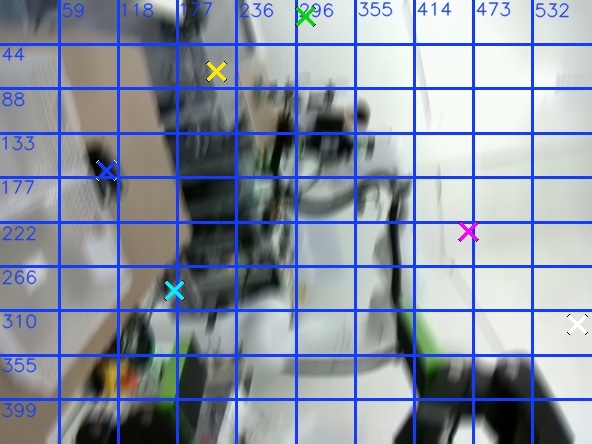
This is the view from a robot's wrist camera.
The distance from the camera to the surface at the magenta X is 13.2 ft.
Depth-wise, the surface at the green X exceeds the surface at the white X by 3.1 ft.
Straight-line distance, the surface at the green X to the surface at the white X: 13.1 ft.
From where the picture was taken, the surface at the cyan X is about 8.7 ft away.
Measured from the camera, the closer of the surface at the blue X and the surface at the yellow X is the surface at the blue X.
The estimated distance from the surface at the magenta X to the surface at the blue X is 13.6 ft.
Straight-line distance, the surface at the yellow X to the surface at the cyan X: 8.1 ft.
